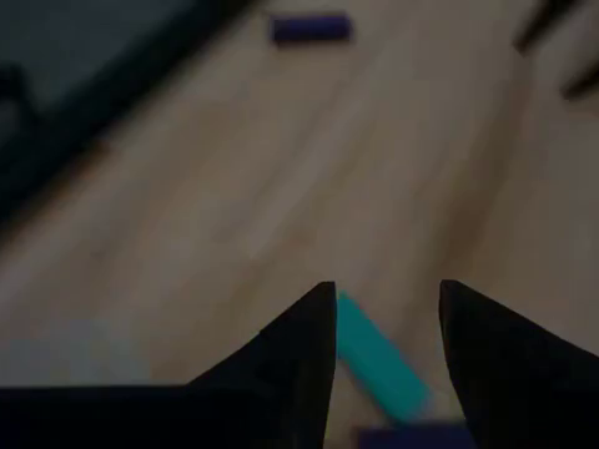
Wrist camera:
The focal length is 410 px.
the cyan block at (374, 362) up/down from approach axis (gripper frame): 8 centimeters down.
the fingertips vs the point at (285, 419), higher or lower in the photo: Higher.
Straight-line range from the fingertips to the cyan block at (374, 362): 12 centimeters.
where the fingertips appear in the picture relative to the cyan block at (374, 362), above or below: Above.
